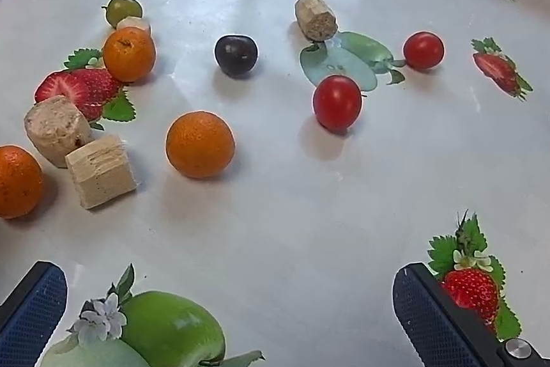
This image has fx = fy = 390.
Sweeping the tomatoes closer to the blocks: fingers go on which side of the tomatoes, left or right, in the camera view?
right
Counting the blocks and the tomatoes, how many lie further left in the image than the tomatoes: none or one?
one
